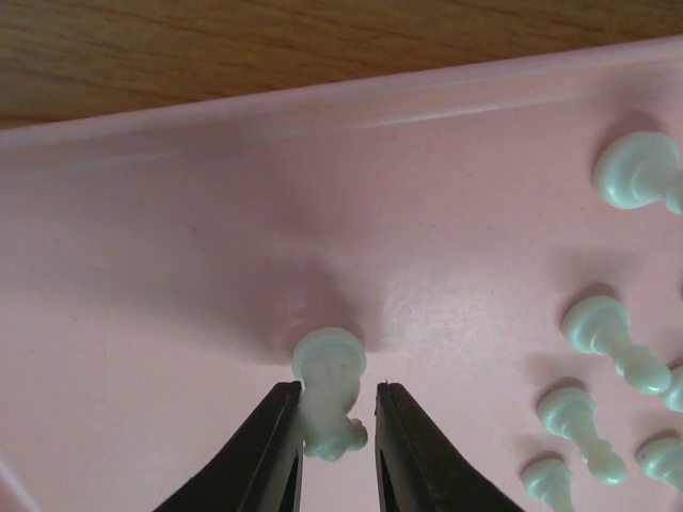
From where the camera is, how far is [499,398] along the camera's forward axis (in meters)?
0.118

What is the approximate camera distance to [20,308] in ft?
0.295

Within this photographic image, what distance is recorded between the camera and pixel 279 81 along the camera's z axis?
7.6cm

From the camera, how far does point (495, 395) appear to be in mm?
117

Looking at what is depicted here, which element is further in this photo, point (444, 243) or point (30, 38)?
point (444, 243)

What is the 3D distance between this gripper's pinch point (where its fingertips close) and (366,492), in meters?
0.055

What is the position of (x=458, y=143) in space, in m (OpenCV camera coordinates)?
(0.024, -0.023, 0.082)

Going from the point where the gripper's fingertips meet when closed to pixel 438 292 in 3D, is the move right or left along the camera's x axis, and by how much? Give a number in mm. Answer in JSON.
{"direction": "right", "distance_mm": 23}

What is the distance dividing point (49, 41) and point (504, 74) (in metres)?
0.078

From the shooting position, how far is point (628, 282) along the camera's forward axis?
0.102 meters

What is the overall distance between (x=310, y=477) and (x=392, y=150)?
100mm

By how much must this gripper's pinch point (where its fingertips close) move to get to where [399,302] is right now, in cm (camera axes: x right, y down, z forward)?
(1.4, -2.4, 0.4)

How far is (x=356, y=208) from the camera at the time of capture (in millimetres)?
87

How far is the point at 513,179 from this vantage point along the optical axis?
0.087 metres

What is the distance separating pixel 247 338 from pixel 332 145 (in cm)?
5.0

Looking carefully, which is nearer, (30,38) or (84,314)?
(30,38)

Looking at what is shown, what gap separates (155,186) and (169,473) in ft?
0.282

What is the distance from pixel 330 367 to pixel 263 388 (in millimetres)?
23

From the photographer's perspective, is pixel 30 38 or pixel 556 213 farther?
pixel 556 213

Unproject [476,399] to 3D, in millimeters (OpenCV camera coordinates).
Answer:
(39, 40, 117)

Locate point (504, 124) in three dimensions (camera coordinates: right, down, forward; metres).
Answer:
(0.033, -0.026, 0.081)

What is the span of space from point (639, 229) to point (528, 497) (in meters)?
0.100

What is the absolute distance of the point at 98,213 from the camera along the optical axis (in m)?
0.082

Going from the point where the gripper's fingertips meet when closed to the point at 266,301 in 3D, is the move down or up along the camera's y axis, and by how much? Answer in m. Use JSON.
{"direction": "up", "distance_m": 0.025}

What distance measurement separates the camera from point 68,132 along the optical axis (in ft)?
0.234
